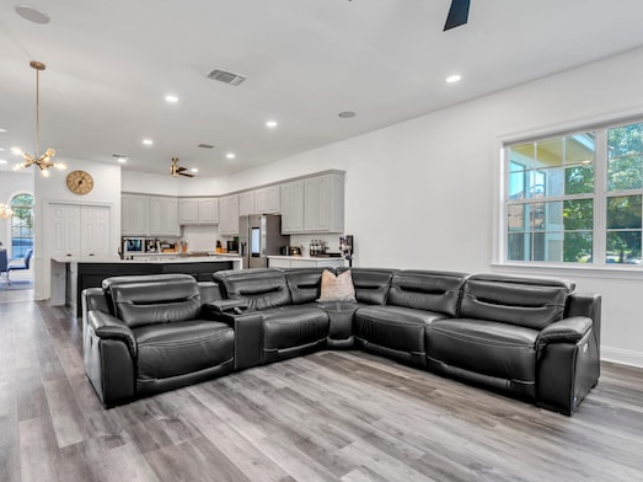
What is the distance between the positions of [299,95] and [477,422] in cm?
403

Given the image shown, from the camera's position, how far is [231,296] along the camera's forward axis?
12.9ft

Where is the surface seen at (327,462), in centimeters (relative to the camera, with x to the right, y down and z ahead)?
(3, 124, 197)

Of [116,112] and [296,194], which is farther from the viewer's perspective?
[296,194]

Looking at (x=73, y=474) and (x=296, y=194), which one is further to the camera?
(x=296, y=194)

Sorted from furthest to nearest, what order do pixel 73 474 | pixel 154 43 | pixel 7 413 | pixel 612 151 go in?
pixel 612 151 → pixel 154 43 → pixel 7 413 → pixel 73 474

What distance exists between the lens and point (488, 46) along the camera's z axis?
3.68 meters

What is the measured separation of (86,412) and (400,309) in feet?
10.0

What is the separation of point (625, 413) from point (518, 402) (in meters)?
0.68

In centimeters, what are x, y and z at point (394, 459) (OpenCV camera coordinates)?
(41, 124, 203)

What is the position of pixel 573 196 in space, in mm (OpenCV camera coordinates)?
(2826, -494, 4318)

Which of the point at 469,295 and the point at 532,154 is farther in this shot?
the point at 532,154

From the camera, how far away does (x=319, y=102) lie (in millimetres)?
4947

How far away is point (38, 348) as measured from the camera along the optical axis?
3.91 m

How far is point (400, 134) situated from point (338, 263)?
2.39m

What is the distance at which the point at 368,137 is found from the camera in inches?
248

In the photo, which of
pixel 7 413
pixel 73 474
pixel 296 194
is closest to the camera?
pixel 73 474

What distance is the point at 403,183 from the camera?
5722 mm

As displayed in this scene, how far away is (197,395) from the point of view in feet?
9.25

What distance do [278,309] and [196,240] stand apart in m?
6.64

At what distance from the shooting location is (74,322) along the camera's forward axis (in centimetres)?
521

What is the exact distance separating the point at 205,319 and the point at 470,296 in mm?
2723

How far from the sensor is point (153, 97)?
15.2ft
